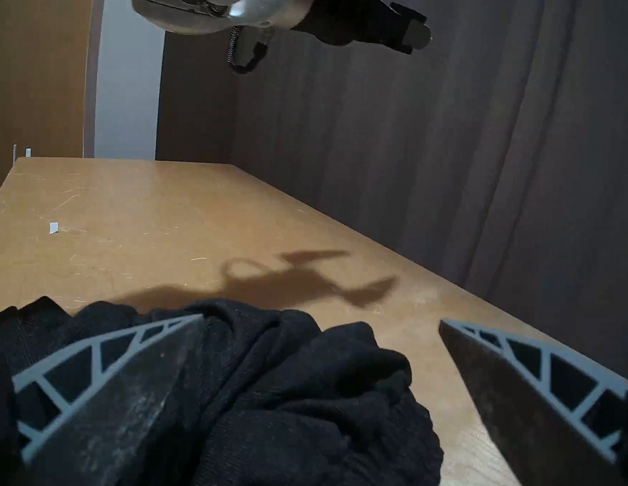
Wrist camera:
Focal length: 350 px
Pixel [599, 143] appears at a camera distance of 28.5 in.
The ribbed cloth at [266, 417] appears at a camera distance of 5.7 in.
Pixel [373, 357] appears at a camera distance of 7.6 in.
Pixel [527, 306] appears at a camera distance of 35.5 in.
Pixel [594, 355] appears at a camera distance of 30.6 in.
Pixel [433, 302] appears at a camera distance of 18.2 in.
